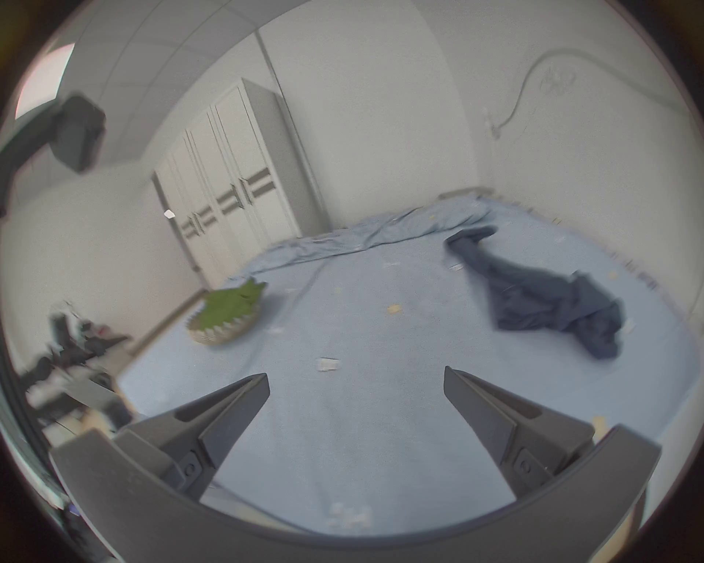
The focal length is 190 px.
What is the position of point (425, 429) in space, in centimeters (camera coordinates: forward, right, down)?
(20.1, 9.8, 19.3)

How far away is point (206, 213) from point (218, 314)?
5.667 feet

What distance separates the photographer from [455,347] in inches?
11.61

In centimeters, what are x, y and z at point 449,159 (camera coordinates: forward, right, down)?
(140.7, 88.6, -110.1)

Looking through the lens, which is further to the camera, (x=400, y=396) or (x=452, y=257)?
(x=452, y=257)

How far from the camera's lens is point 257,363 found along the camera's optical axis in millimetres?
408

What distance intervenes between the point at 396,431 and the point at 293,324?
38.5cm

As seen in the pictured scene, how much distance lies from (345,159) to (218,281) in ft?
6.628

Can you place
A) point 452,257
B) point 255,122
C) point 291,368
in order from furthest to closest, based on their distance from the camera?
point 255,122 → point 452,257 → point 291,368

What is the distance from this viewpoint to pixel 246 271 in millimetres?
1194

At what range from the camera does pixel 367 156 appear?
5.104 feet

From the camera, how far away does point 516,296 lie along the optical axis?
28.6 cm

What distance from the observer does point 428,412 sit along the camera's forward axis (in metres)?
0.220

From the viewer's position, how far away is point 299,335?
0.462 meters

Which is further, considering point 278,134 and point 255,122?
point 278,134

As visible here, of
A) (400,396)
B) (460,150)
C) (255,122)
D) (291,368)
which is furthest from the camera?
(460,150)

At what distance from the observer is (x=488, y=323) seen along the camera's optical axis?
307mm

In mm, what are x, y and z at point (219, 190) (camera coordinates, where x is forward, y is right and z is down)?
(1456, -1241, -865)

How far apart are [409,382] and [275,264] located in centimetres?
100.9

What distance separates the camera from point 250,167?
130.9 cm

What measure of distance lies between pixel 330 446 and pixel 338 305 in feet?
1.177

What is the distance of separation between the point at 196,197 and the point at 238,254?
30.43 inches
